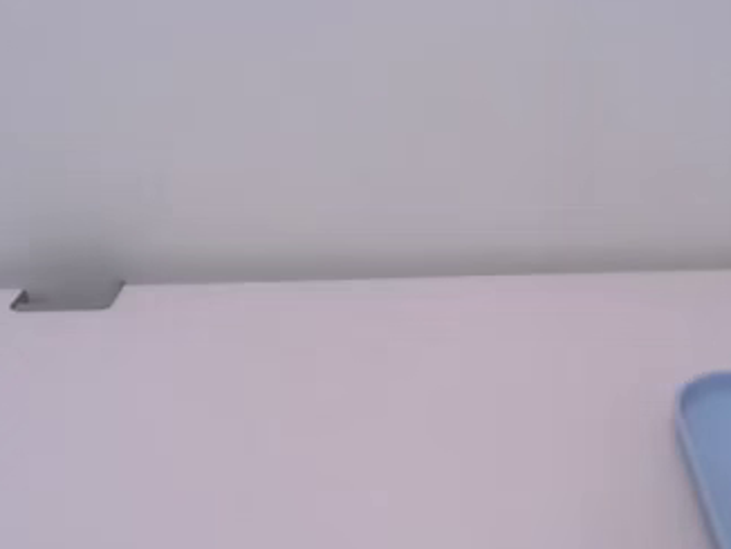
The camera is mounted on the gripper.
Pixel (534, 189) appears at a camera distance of 570 mm.
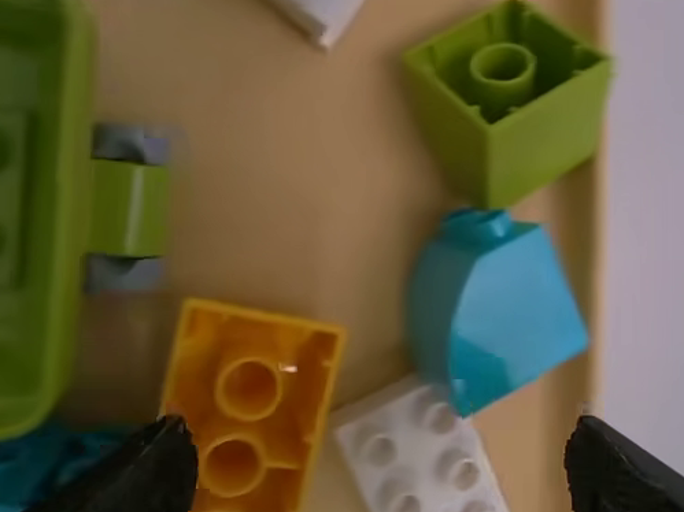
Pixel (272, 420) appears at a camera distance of 112 mm.
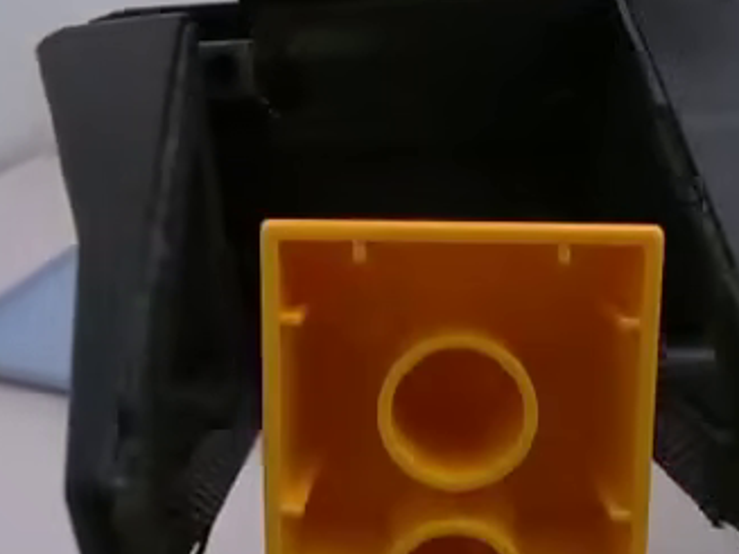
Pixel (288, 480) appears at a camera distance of 82 mm.
